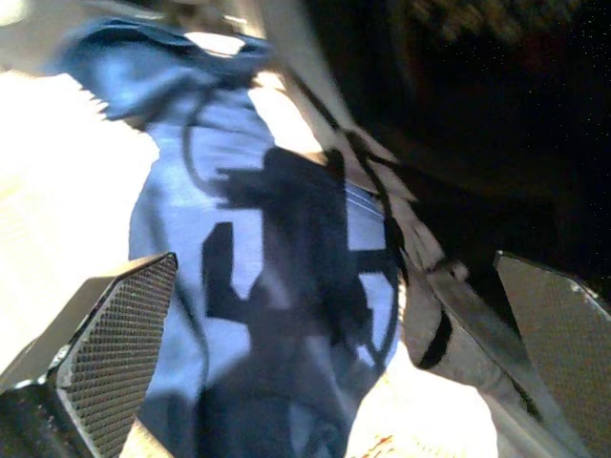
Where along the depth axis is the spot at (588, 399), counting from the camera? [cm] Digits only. 7.6
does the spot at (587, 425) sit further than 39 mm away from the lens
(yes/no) Yes
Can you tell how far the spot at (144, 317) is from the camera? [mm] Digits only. 88
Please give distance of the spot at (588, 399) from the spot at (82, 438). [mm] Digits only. 98
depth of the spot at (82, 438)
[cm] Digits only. 6.5
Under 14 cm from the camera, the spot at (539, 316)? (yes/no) Yes
